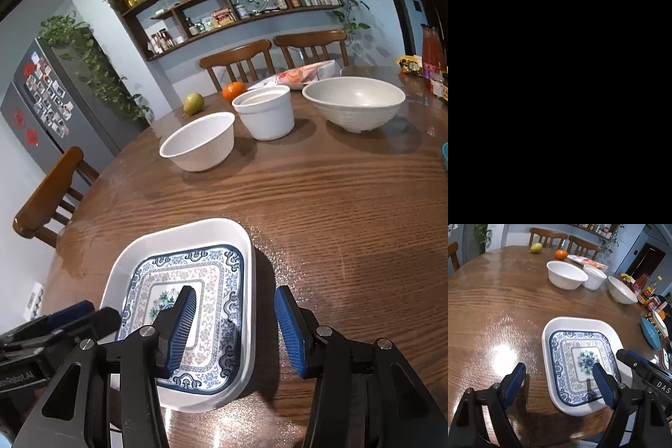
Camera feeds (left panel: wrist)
depth at the round wooden desk near (341,207): 163 millimeters
sensor-to-square white dish near (247,248) distance: 141 millimeters
straight-line distance the point at (128,291) to the square white dish near (247,248): 121 millimeters
the round wooden desk near (341,207) / the point at (123,245) distance: 256 millimeters
